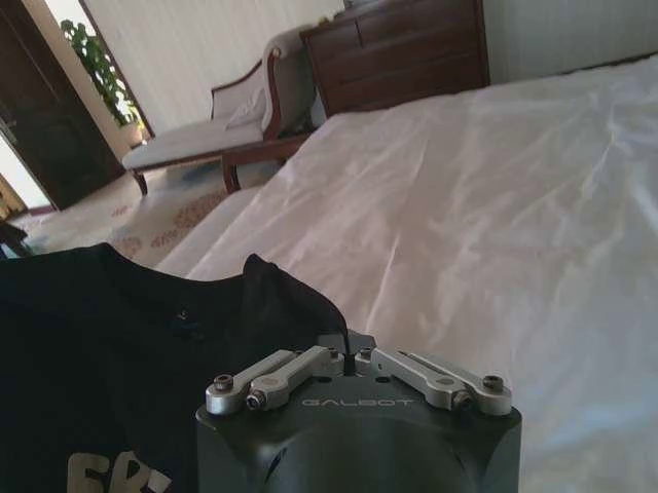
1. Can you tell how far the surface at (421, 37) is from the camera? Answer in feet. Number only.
7.7
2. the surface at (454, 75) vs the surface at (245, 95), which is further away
surface at (245, 95)
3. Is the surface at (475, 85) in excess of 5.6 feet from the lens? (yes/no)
Yes.
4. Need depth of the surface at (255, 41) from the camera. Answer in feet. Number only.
10.1
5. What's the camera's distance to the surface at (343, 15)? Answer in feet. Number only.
8.0
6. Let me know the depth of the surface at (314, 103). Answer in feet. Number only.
10.5
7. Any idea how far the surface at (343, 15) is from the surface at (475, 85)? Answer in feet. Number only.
3.0
